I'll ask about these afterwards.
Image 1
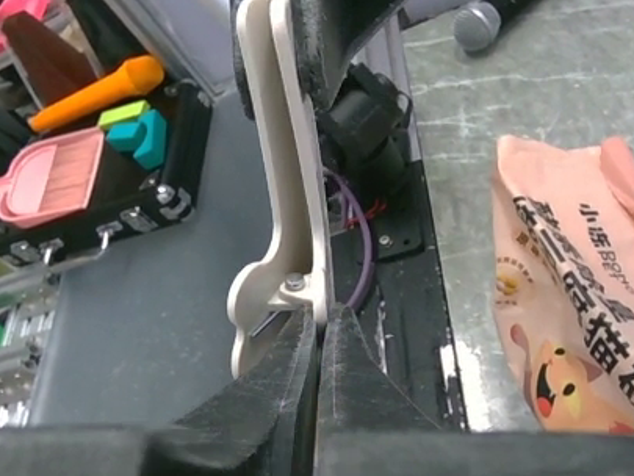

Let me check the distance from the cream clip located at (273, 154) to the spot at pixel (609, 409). The actual distance between the cream clip located at (273, 154) and the spot at pixel (609, 409) is close to 27.9 cm.
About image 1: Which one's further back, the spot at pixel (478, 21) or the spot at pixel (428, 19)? Measured from the camera, the farther of the spot at pixel (478, 21) and the spot at pixel (428, 19) is the spot at pixel (428, 19).
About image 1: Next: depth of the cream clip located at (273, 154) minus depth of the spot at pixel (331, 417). Seen from the camera, the cream clip located at (273, 154) lies further off than the spot at pixel (331, 417) by about 5.5 cm.
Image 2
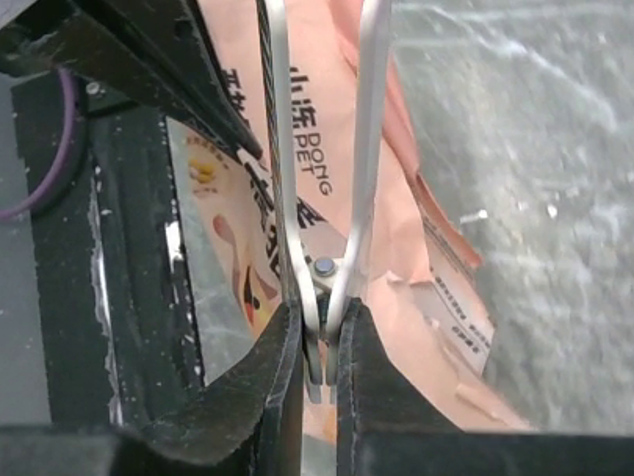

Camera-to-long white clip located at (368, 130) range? In camera coordinates, the long white clip located at (368, 130) has a depth of 12.8 cm.
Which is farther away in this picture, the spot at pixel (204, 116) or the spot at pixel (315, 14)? Looking at the spot at pixel (204, 116) and the spot at pixel (315, 14), the one further back is the spot at pixel (315, 14).
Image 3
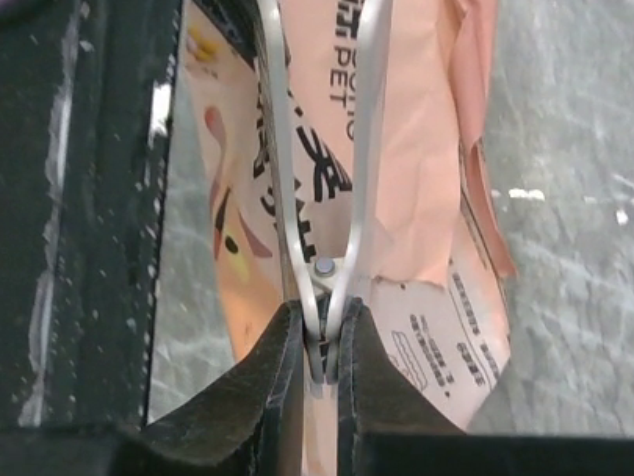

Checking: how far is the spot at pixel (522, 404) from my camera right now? From the viewpoint of this photo, the spot at pixel (522, 404) is 32.3 cm away.
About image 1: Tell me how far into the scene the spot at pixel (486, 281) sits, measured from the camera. The picture puts the spot at pixel (486, 281) at a depth of 54.8 cm.
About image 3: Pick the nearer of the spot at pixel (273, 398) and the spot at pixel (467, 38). For the spot at pixel (273, 398) versus the spot at pixel (467, 38), closer to the camera is the spot at pixel (273, 398).
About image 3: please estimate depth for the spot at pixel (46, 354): The spot at pixel (46, 354) is at a depth of 36.7 cm.
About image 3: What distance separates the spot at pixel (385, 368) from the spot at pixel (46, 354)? A straight line from the spot at pixel (385, 368) to the spot at pixel (46, 354) would be 31.8 cm long.
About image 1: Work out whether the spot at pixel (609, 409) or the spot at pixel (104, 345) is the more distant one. Of the spot at pixel (609, 409) and the spot at pixel (104, 345), the camera is farther from the spot at pixel (104, 345).
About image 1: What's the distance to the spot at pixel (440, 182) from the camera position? The camera depth at the spot at pixel (440, 182) is 63.5 cm.
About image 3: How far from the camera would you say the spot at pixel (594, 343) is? Seen from the camera, the spot at pixel (594, 343) lies at a depth of 31.9 cm.
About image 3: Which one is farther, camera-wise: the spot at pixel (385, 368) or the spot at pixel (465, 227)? Between the spot at pixel (385, 368) and the spot at pixel (465, 227), the object deeper in the scene is the spot at pixel (465, 227).
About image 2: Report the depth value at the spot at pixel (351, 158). The spot at pixel (351, 158) appears at a camera distance of 31.7 cm.
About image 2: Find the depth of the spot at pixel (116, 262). The spot at pixel (116, 262) sits 46.1 cm from the camera.
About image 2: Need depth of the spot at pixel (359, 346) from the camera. Measured from the camera, the spot at pixel (359, 346) is 11.3 cm away.
